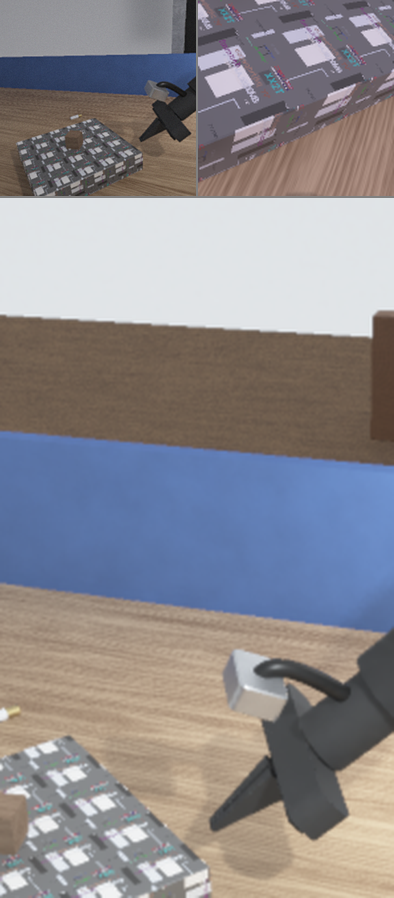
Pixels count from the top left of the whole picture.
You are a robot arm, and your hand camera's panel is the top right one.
the spot at column 199, row 181 z-depth: 15.5 cm
distance to the box at column 221, row 46 minus distance to the spot at column 217, row 144: 2.4 cm
straight-line distance the box at column 221, row 46 to the spot at column 325, row 90: 5.5 cm
the spot at column 301, row 113 depth (from camera): 15.2 cm
viewer distance to the spot at column 264, row 40: 16.1 cm
depth of the spot at column 325, row 90: 15.3 cm
